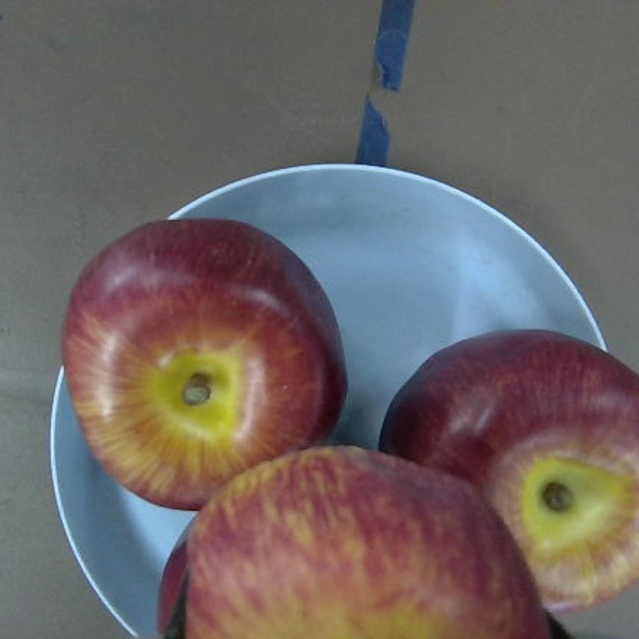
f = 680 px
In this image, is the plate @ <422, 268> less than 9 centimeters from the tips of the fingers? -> no
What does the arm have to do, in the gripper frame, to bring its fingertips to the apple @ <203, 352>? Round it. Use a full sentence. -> You'd move 3 centimeters to the left, 6 centimeters up and 1 centimeter forward.
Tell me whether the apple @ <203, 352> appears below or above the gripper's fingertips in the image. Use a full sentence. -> In the image, the apple @ <203, 352> is above the gripper's fingertips.
